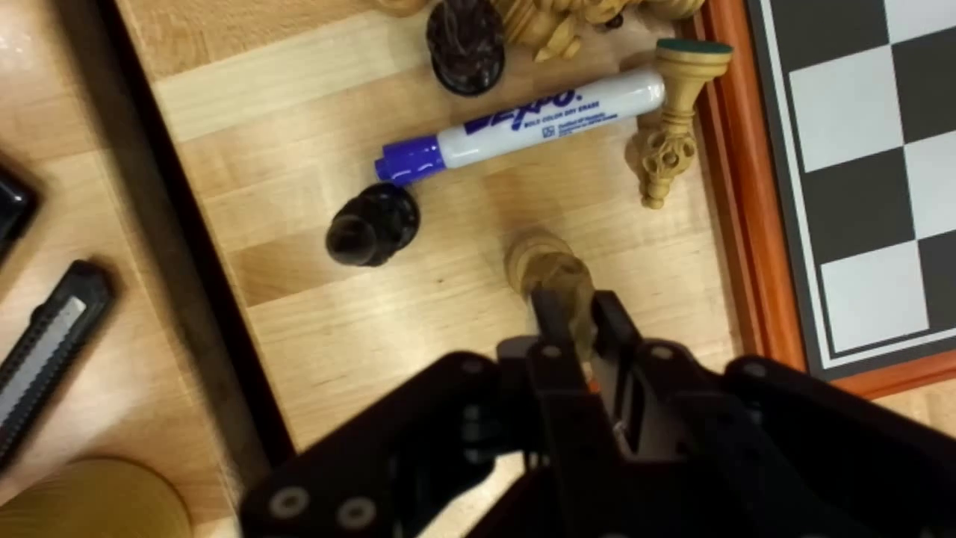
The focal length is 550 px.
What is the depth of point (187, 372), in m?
0.27
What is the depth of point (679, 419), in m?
0.10
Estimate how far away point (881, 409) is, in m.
0.11
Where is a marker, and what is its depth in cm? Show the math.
Position in the image: (622, 96)
Edges: (377, 172), (663, 83)
Size in pixels = sqrt((663 - 377)**2 + (172 - 83)**2) = 300 px
Real size ~ 12.1 cm
Distance from the camera = focal length * real size / size in pixels = 550 * 12.1 / 300 = 22.2 cm
